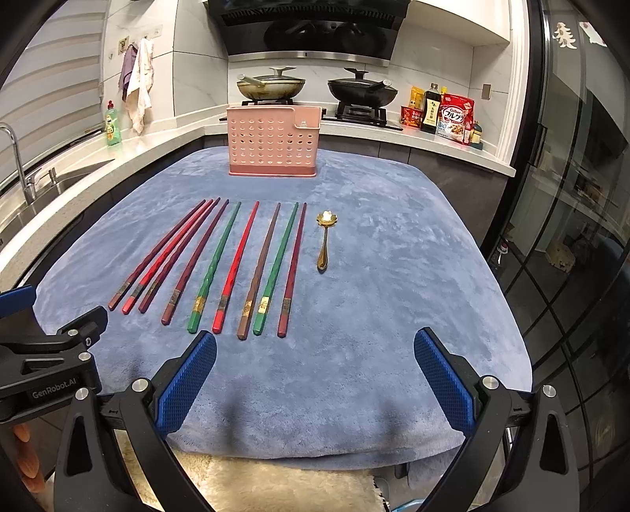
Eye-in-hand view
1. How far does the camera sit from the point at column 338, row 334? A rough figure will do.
The depth is 21 centimeters.
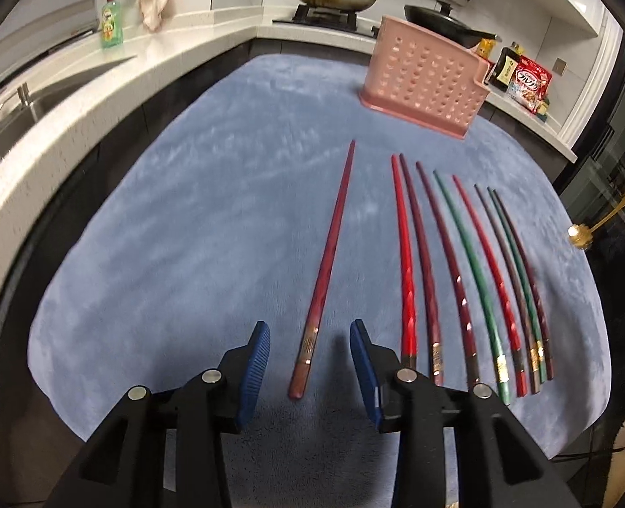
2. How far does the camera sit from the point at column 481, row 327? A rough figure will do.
The depth is 16 centimeters.
